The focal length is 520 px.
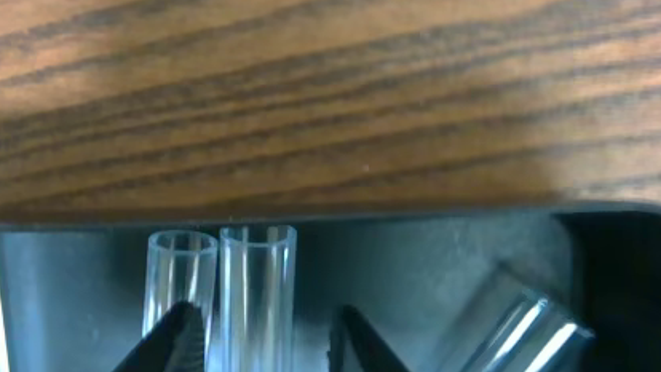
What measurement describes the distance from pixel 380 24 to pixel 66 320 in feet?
0.371

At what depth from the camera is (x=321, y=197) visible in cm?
13.0

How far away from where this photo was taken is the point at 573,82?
5.00 inches

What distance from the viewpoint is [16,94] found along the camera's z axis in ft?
0.413

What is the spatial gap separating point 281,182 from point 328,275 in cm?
2.7

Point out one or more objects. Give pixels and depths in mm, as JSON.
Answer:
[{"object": "black tray", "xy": [650, 281], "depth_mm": 109}]

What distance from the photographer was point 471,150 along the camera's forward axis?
0.128 metres

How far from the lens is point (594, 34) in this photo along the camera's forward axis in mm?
127

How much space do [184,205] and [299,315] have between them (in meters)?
0.041

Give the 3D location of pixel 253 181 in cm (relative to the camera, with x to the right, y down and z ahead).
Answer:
(-2.0, -0.1, 12.9)

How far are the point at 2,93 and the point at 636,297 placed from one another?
155 millimetres

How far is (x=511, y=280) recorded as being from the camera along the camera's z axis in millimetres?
135

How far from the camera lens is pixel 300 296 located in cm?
13.5

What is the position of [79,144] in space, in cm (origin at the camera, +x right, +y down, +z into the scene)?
(-6.5, -1.1, 12.8)

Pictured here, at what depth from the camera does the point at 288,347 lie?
0.445 ft
